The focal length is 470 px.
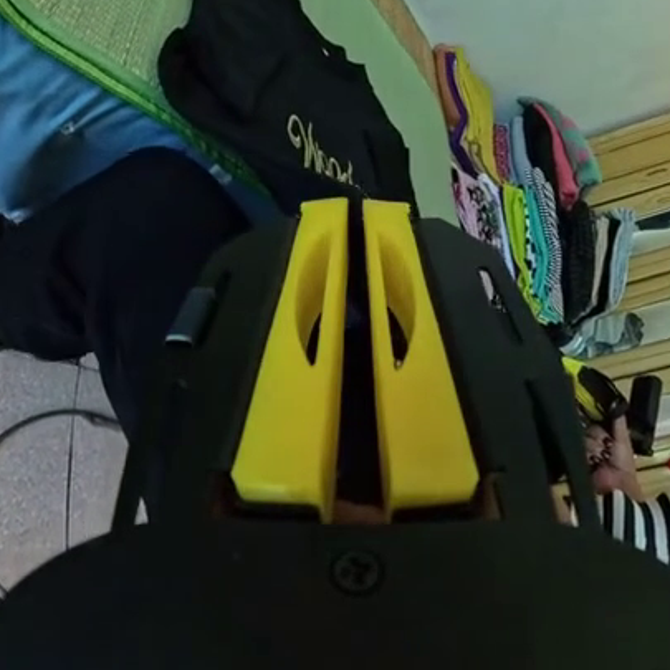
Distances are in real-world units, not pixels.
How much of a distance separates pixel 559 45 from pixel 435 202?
1427 mm

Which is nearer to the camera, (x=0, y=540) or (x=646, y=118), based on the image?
(x=0, y=540)

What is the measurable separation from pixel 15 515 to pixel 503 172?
2549 mm

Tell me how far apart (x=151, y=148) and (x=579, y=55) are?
2523mm

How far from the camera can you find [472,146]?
193.0cm

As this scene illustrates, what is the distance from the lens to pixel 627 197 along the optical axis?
2478 millimetres

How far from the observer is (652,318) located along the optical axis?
2482mm

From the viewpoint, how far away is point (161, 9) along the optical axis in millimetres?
531

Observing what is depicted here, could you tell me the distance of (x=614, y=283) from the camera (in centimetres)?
205.1

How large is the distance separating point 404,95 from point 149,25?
1177mm

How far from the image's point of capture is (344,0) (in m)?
1.149

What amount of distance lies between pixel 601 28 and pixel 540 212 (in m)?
1.268

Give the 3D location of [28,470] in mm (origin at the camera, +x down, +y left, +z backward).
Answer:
(386, 771, -1048)

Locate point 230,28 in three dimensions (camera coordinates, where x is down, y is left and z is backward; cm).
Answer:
(-46.9, 17.2, -61.2)

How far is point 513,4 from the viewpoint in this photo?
1.741 metres

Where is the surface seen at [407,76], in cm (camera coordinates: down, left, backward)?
(-96.4, -27.6, -155.9)

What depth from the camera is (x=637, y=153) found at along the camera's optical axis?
8.166ft

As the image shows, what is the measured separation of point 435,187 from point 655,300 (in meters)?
1.790

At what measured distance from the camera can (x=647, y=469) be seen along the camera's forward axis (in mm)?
2249
